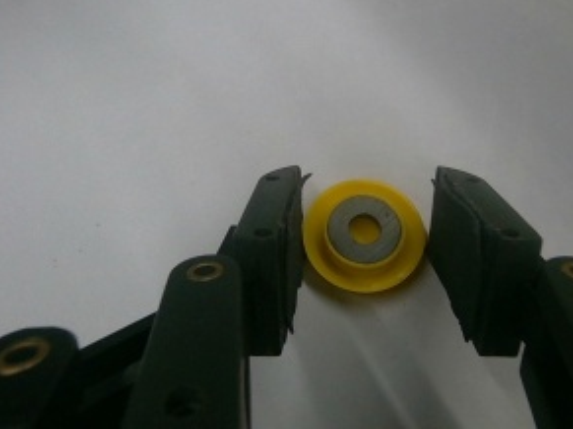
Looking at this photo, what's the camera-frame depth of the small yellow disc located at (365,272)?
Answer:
Around 3.7 inches
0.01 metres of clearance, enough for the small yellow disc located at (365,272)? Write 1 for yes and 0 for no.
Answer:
0
